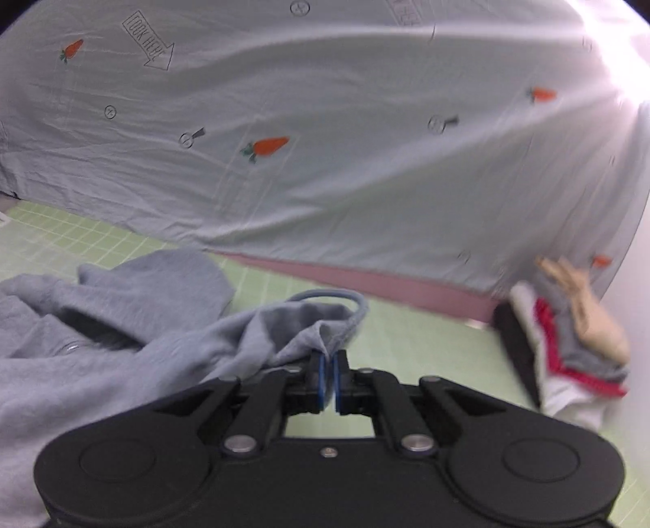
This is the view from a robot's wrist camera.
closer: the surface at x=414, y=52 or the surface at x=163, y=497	surface at x=163, y=497
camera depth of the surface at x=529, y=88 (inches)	15
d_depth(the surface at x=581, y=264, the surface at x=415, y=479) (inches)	21
